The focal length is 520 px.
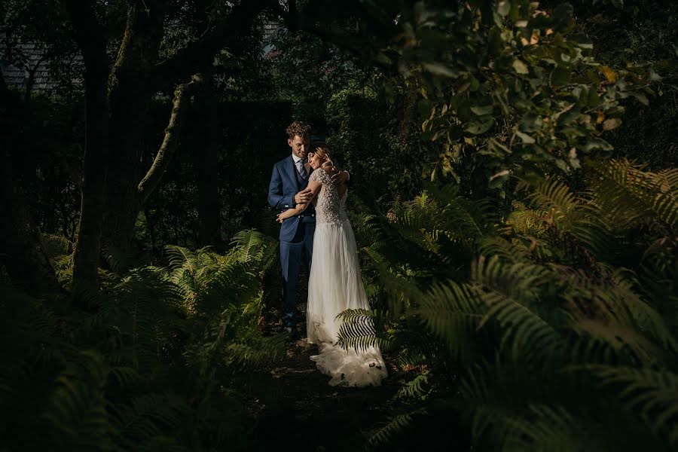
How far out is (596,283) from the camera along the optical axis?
1960 mm

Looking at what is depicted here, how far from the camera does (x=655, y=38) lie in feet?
15.4

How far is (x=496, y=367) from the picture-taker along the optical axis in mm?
1760

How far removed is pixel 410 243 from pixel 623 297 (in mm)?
1145

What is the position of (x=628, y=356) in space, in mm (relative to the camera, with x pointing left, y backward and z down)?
(-953, -1717, 430)

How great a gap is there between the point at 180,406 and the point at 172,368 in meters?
0.51

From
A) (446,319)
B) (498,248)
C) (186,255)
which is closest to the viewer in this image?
(446,319)

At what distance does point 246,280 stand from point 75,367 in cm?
178

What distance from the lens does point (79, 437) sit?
4.96 feet

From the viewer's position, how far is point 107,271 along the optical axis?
14.8ft

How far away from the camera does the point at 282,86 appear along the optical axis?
1295 cm

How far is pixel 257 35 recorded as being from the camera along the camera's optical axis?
8.38 m

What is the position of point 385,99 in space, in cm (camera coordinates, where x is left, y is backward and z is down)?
(-20, -224, -55)

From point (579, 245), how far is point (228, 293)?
7.31 feet

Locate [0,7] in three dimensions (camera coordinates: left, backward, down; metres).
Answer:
(3.78, -5.82, -2.43)

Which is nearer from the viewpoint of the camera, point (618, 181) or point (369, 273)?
point (618, 181)

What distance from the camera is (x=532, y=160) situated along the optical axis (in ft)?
6.97

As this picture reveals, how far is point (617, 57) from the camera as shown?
4.80m

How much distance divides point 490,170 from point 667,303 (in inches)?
126

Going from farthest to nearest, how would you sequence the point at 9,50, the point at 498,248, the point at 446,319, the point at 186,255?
the point at 9,50 → the point at 186,255 → the point at 498,248 → the point at 446,319

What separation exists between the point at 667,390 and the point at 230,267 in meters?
3.05

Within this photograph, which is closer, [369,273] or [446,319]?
[446,319]

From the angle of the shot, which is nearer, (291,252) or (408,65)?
(408,65)
